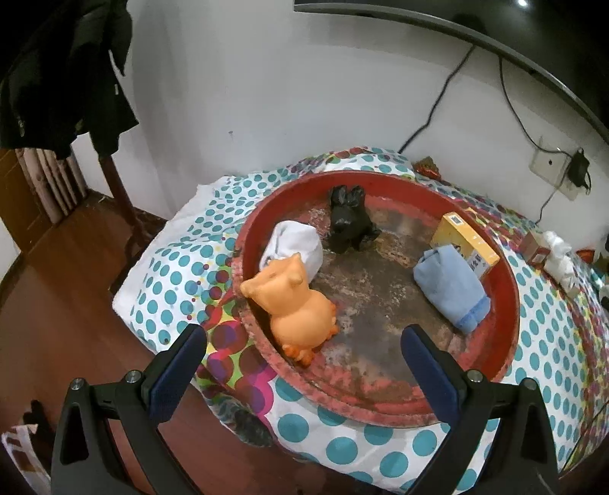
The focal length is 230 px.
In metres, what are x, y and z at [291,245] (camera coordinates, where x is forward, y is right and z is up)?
(0.209, -0.011, 0.012)

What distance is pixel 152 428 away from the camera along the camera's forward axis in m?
0.042

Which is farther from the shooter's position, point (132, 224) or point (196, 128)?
point (132, 224)

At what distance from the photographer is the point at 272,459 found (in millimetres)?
525

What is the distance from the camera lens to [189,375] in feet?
0.272

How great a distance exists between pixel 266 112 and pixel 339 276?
46.5 centimetres

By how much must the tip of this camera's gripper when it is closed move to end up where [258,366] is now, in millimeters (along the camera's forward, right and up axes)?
(48, -37, -55)

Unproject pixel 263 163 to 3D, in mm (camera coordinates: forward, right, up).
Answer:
(602, -109, 261)

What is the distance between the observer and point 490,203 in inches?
14.78

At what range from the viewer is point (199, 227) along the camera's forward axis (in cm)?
51.0

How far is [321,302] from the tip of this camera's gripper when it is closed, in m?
0.046

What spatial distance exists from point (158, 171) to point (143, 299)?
29.17 inches

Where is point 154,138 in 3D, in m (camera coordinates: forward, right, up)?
(0.694, -0.584, 0.468)

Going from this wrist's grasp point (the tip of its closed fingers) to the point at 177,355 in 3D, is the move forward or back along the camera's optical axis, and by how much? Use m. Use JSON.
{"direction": "back", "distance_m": 0.053}

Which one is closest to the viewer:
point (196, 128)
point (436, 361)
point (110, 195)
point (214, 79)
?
point (436, 361)

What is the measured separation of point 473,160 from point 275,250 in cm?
44.8

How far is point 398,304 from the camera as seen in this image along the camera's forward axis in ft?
0.727

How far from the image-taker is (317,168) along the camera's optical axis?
1.361 ft

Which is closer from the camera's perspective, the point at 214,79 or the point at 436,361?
the point at 436,361

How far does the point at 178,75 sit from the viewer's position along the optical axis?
46.5 cm

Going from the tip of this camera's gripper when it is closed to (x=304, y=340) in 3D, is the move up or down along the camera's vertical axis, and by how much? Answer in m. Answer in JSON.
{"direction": "down", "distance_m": 0.025}

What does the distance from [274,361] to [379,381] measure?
0.093 meters

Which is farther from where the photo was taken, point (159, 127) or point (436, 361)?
point (159, 127)

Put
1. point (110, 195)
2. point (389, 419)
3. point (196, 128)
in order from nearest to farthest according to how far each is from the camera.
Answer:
point (389, 419) < point (196, 128) < point (110, 195)

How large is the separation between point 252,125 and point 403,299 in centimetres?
54.5

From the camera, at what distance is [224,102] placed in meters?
0.502

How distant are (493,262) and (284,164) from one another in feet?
1.725
